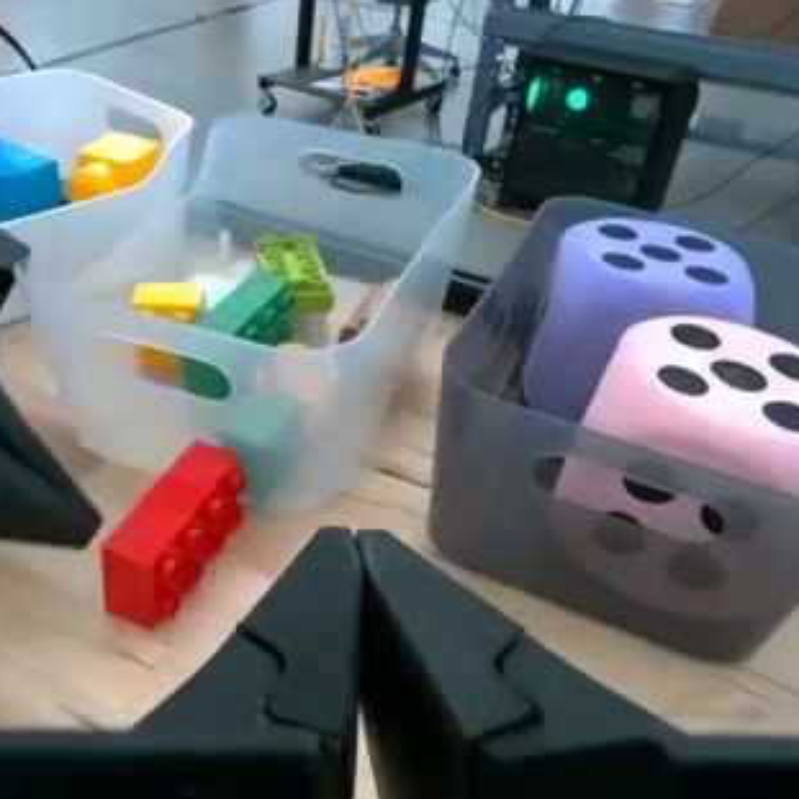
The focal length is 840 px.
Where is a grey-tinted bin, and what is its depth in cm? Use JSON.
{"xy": [628, 569], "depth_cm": 28.3}
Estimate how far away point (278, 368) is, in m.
0.30
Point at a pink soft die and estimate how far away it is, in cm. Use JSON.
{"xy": [720, 414], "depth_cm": 26.1}
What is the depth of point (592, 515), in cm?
27.8
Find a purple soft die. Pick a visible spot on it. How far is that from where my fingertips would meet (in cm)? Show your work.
Where the fingertips would meet: pixel (361, 564), depth ~ 10.9 cm
Purple soft die: pixel (635, 294), depth ~ 33.2 cm
Forward = object depth - fingertip depth = 33.2 - 10.9 = 22.3 cm
Right of the fingertips ~ 13.0 cm
Down from the fingertips ~ -6.9 cm
Straight-line distance = sqrt(forward**2 + right**2 + down**2) = sqrt(22.3**2 + 13.0**2 + (-6.9)**2) = 26.7 cm
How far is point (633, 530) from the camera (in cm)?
27.5
